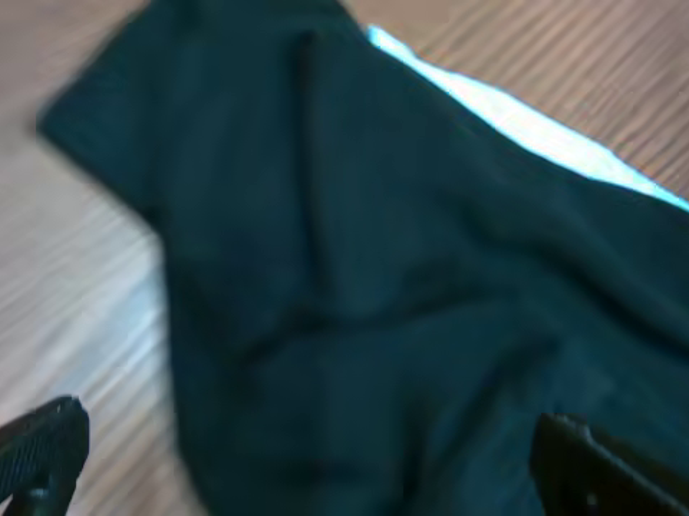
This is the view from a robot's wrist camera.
Would a 10cm advance of the TCP along its approach vector fall short of the light blue fabric garment near (546, 136)?
a: No
b: Yes
b: Yes
camera image wise should i go up or down to be aiming at the light blue fabric garment near (546, 136)
a: up
b: down
a: up
Determine whether the light blue fabric garment near (546, 136) is positioned to the right of the gripper in the frame.
a: No
b: Yes
b: Yes
